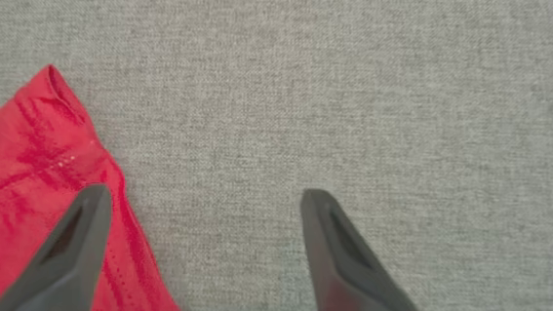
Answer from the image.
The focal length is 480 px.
What's the depth of pixel 320,124 in this frame?
A. 35.0 centimeters
B. 151.9 centimeters
C. 72.9 centimeters
D. 16.8 centimeters
D.
Tell me the distance from the camera to pixel 48,43.
A. 1.6 centimeters
B. 3.5 centimeters
C. 7.6 centimeters
D. 16.7 centimeters
D.
How much distance separates the camera from pixel 368,230?
A. 16.0 centimeters
B. 88.2 centimeters
C. 50.0 centimeters
D. 28.3 centimeters
A.
How far does the camera sit from pixel 162,234?
A. 7.3 centimeters
B. 32.0 centimeters
C. 15.3 centimeters
D. 3.5 centimeters
C.
What's the range from the camera to pixel 216,101?
A. 16.7 centimeters
B. 11.1 centimeters
A.
I'd like the distance from the camera to pixel 50,210.
A. 14.6 centimeters
B. 7.5 centimeters
A.
What's the camera's distance to pixel 456,195?
A. 16.6 centimeters
B. 4.6 centimeters
C. 31.8 centimeters
D. 8.7 centimeters
A.
